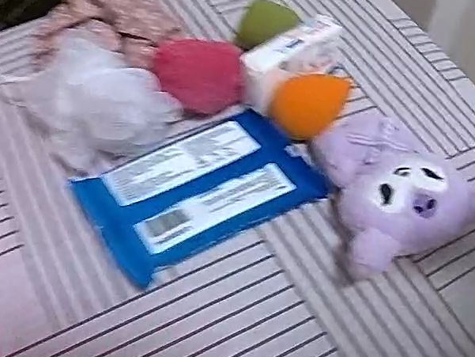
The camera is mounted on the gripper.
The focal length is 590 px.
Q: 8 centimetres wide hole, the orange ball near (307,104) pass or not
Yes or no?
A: Yes
